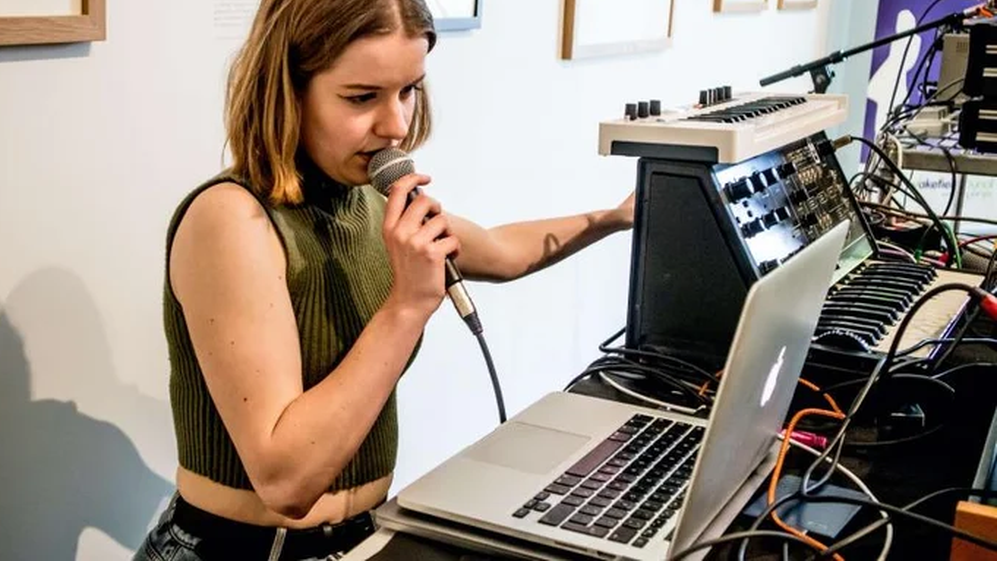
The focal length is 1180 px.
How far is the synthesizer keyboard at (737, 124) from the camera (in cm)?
155.6
